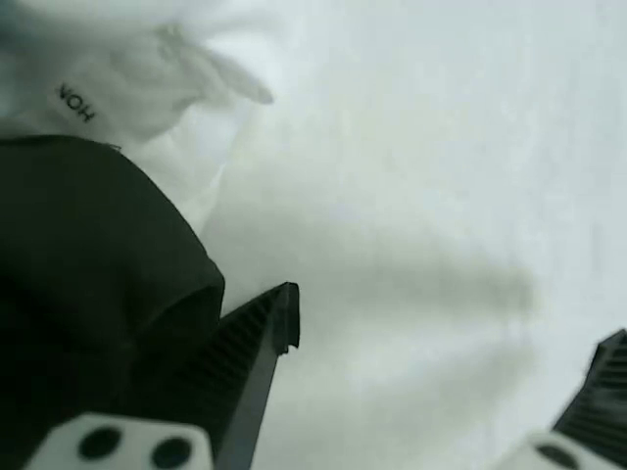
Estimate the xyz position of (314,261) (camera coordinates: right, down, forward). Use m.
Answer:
(-0.002, 0.008, 0.125)

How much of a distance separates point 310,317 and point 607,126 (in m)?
0.10

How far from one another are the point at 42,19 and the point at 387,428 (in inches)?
5.81

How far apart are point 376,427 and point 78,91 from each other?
4.96 inches

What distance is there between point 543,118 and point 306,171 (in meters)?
0.07

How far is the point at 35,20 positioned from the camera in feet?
0.38

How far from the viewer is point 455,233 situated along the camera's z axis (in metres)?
0.12

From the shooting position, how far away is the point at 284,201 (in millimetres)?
123

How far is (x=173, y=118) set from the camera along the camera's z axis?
0.392 feet

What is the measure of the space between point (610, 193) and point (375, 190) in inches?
2.57

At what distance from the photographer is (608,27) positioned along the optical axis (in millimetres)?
118

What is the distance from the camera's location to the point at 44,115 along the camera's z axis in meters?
0.12

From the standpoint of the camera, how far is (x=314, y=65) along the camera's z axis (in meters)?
0.12

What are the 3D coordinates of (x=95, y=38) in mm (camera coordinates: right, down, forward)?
(-59, -52, 116)

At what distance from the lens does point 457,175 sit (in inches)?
4.82

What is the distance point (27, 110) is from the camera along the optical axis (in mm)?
118

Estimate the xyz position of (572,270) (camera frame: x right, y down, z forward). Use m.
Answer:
(0.071, 0.010, 0.126)

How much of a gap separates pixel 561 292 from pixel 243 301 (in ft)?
0.30
